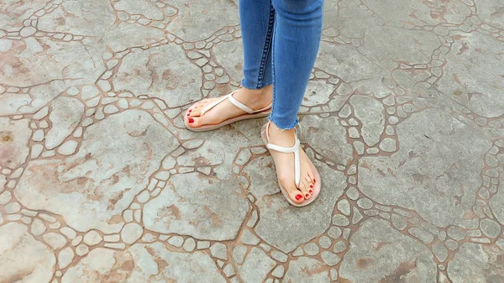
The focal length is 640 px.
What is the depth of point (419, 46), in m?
1.848
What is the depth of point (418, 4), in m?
1.988
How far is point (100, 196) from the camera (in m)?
1.463
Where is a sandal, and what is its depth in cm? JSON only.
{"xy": [233, 119], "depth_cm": 158.6}
